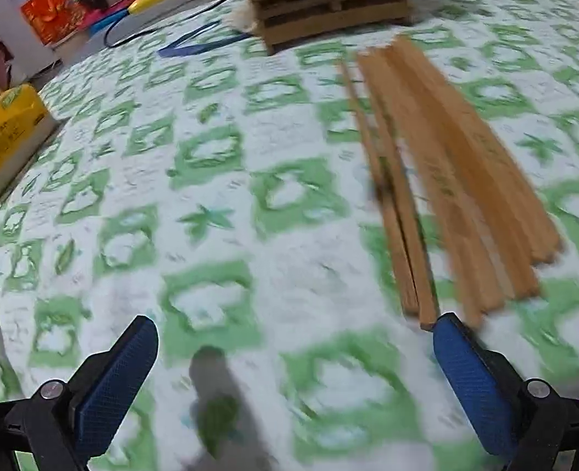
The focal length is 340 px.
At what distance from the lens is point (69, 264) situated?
0.559ft

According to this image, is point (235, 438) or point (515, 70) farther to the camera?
point (515, 70)

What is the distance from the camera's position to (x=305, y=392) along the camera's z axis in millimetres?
110

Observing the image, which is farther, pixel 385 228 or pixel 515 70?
pixel 515 70

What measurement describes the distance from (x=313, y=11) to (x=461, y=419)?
296 mm

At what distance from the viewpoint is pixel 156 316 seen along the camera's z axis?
14.0 centimetres

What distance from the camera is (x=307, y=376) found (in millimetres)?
113

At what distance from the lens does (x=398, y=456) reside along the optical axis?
0.09 m

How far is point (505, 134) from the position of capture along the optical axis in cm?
15.7

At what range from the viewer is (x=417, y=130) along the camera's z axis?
0.17 meters

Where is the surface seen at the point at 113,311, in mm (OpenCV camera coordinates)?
(-85, 37, 146)

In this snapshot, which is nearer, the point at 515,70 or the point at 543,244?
the point at 543,244

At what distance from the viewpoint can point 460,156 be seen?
15.2 cm

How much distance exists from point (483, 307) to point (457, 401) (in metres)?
0.04

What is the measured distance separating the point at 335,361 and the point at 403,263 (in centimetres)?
4.8

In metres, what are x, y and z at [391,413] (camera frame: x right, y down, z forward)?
(0.034, 0.060, 0.099)

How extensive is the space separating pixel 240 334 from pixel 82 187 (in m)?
0.17
